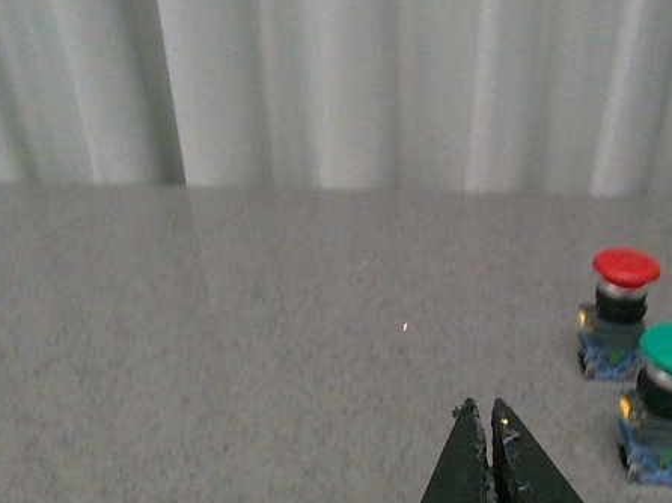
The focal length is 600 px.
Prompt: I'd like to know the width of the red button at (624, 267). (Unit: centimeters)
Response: 3.5

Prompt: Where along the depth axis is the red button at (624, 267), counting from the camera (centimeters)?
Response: 34.3

